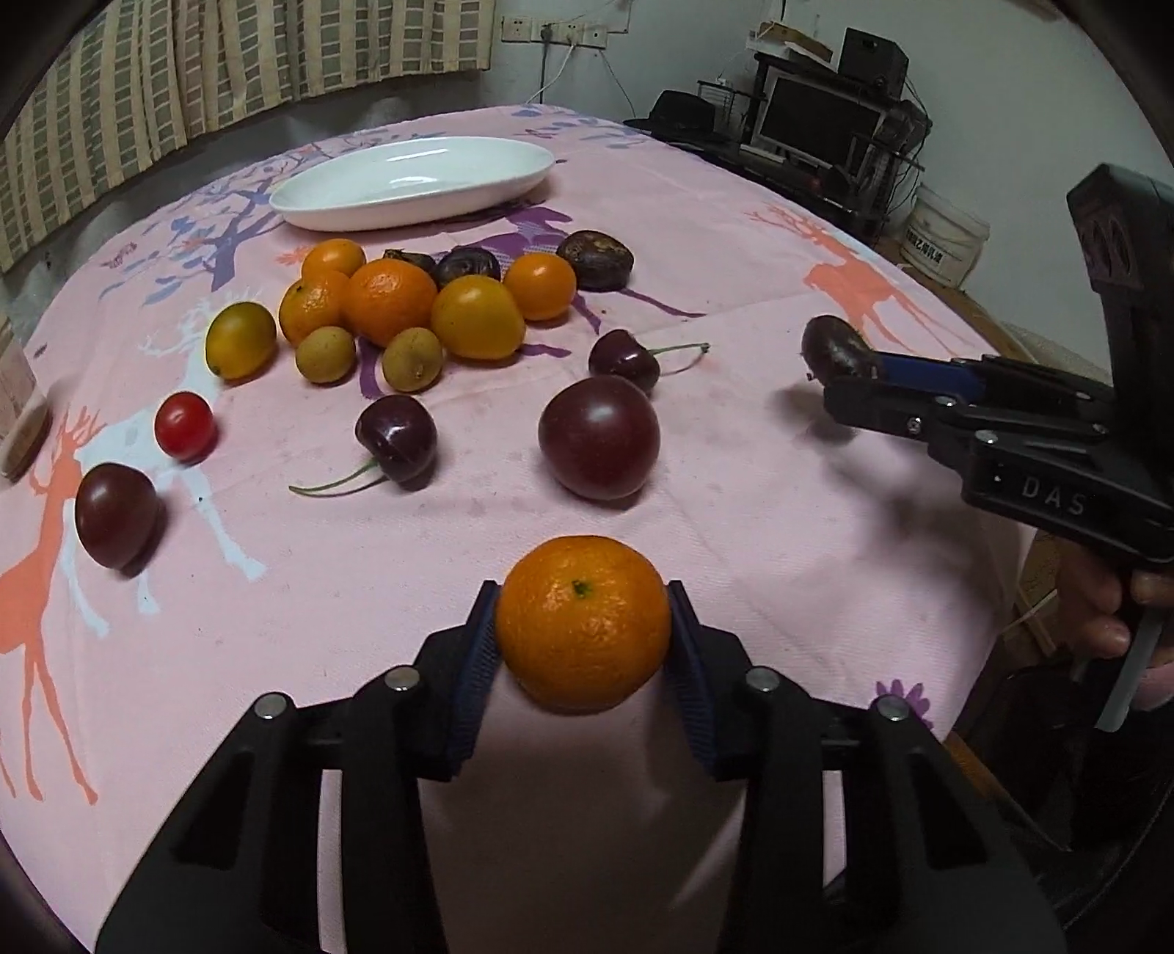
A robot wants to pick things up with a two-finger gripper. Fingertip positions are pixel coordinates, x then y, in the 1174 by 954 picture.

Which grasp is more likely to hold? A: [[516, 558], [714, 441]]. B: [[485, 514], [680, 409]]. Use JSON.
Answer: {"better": "B", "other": "slips"}

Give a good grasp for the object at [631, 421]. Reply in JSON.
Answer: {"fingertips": [[506, 443], [684, 477]]}

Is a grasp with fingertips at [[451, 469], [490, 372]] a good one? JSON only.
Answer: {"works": false, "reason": "slips"}

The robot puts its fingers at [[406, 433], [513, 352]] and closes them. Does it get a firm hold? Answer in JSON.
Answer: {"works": false, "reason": "finger_hits_object"}

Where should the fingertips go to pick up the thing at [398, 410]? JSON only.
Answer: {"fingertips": [[339, 478], [467, 431]]}

